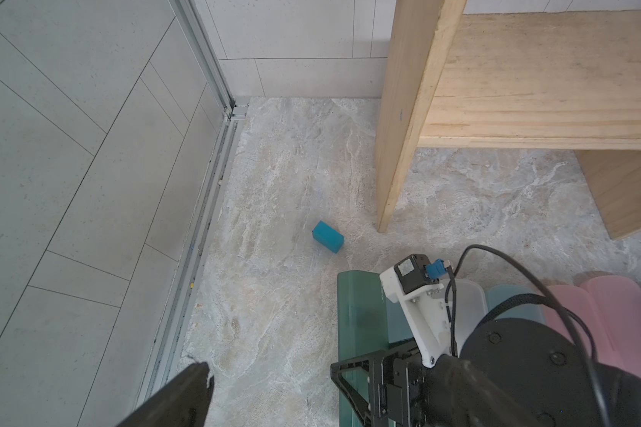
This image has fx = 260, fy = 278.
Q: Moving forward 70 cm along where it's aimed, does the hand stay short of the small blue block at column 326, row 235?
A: no
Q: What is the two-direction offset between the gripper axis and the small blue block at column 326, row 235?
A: 0.6 cm to the left, 11.6 cm down
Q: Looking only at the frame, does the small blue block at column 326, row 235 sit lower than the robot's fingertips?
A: no
